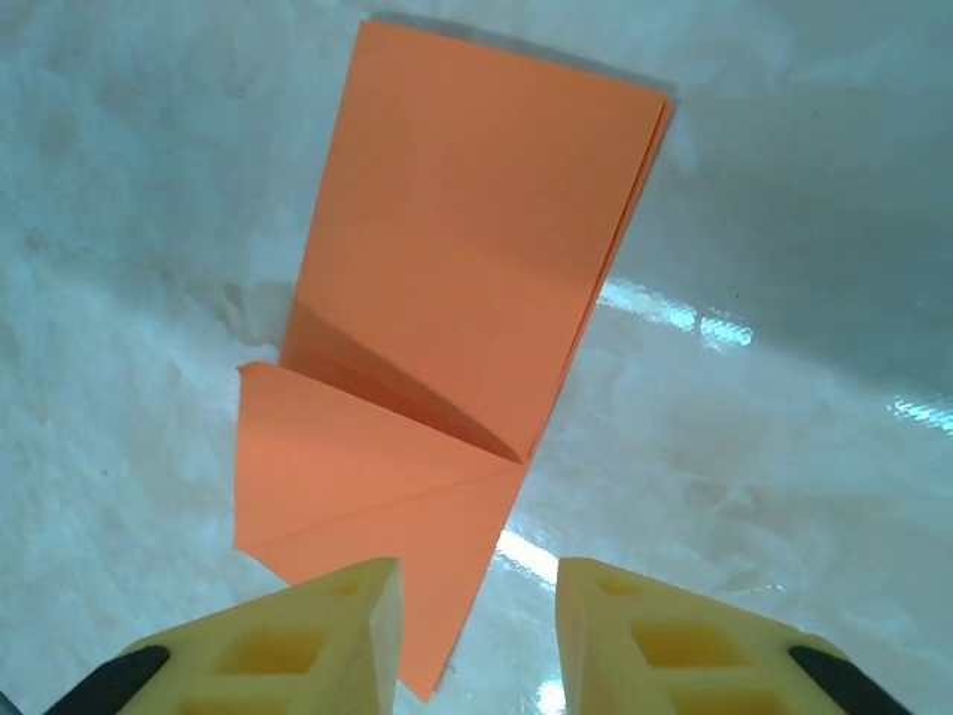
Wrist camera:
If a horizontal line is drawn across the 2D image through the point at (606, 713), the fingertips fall above it.
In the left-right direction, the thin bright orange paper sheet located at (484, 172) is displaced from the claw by 0.2 centimetres to the right.
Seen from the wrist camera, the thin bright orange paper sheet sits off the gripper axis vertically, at 5.0 centimetres up.
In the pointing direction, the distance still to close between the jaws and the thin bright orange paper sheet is 10.1 centimetres.
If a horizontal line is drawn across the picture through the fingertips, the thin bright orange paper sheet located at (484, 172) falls above it.
